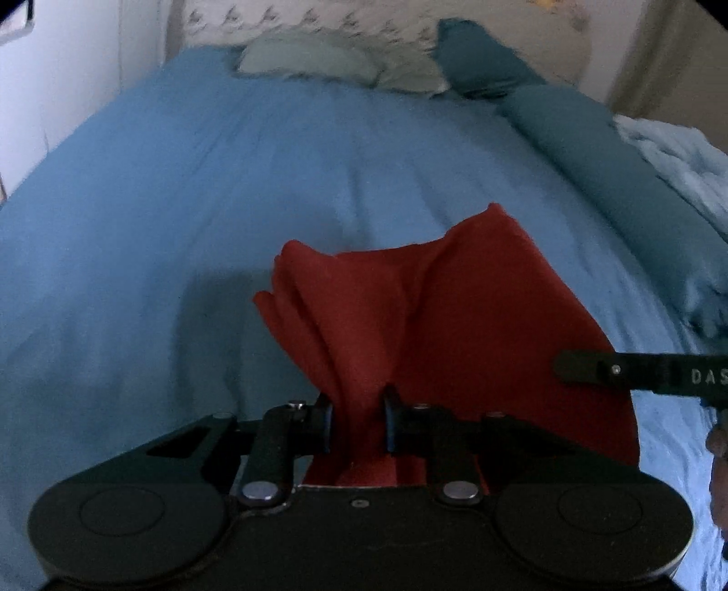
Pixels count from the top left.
Point (113, 118) appears at a camera distance of 454 mm.
Measured from the camera, point (229, 187) is 391 mm away.
distance from point (252, 222) to point (469, 133) is roughly 647 mm
In the real scene, point (113, 118) and point (483, 177) are separated by 757 mm, point to point.
Measured from the camera, point (513, 182) is 599 mm away.
As far as I can tell, point (483, 177) is 577 mm from the camera.
Point (469, 133) is at a depth of 730 mm.
In this image, the depth of point (382, 41) is roughly 904 mm.
